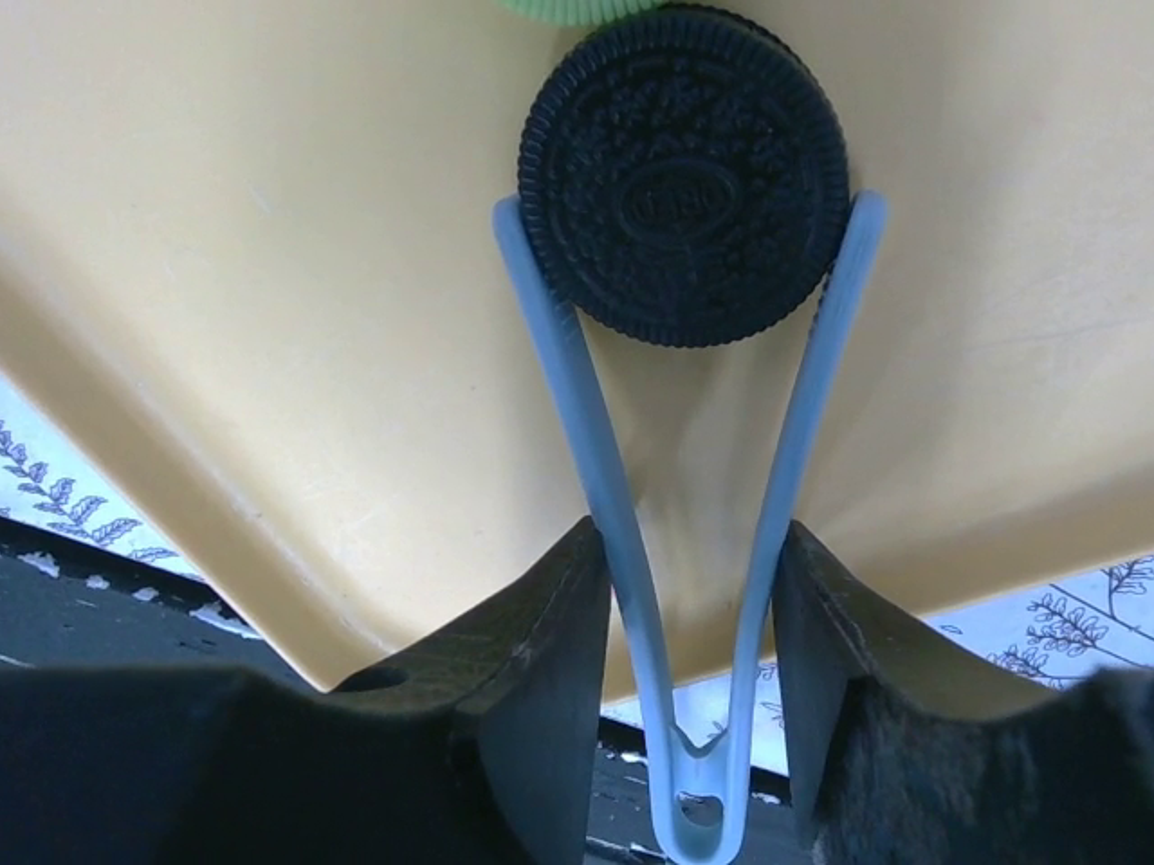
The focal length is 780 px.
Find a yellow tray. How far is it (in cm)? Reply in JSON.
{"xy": [1147, 364], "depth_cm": 12.7}
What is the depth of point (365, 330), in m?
0.135
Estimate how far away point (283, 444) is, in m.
0.149
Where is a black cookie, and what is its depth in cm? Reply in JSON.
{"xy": [680, 148], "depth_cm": 10.2}
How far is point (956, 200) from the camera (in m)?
0.116
